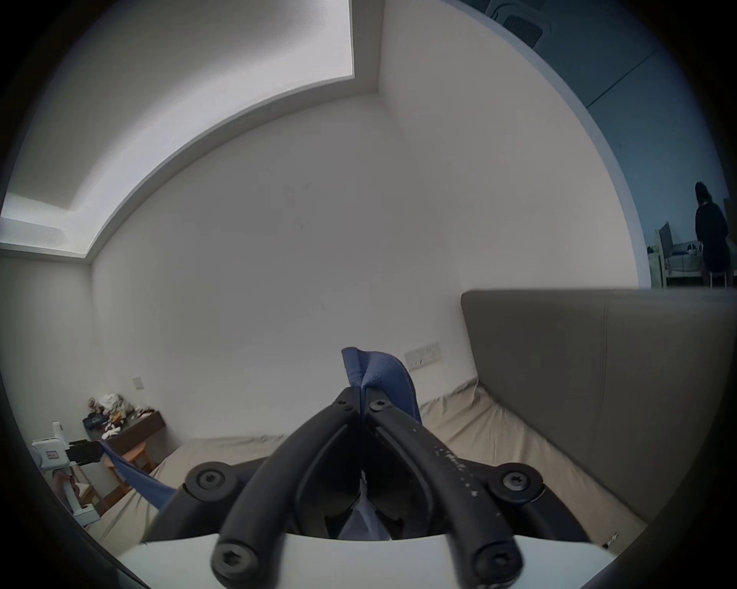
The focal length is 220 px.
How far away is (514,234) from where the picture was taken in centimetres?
53.2

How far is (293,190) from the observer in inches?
39.48

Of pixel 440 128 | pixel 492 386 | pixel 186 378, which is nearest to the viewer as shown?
pixel 440 128

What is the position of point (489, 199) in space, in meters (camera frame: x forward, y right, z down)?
(0.584, 0.385, -0.305)

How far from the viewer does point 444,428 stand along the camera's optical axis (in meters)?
0.760

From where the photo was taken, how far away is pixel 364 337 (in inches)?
39.77

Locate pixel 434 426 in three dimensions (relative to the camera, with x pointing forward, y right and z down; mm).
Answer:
(799, 281, 564)

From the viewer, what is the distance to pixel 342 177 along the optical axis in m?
1.006

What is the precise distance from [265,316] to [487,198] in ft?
3.524

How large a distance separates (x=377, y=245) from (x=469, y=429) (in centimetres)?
89.5

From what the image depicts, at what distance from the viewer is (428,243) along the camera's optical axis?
1.009 meters

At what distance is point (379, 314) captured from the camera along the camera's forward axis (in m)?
1.009

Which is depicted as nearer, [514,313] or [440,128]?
[514,313]

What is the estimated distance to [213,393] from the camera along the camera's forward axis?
1004 mm

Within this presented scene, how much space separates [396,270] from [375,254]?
123 mm

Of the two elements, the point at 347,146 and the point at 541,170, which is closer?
the point at 541,170

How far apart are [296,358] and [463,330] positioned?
0.839 m

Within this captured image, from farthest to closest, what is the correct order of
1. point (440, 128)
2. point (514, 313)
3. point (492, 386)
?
point (492, 386)
point (440, 128)
point (514, 313)

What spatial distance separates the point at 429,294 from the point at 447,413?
0.565 m

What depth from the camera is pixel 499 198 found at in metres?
0.537

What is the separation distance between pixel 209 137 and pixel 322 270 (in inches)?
46.55

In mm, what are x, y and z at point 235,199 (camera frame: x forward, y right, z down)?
(998, -747, -538)

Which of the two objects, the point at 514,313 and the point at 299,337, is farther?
the point at 299,337
